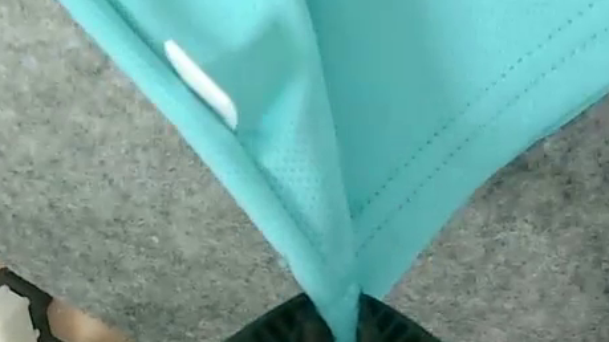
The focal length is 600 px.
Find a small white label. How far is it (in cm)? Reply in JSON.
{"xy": [201, 82], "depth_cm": 12.8}
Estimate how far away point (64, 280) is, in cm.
19.6
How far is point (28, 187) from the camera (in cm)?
18.2
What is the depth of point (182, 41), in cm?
12.8
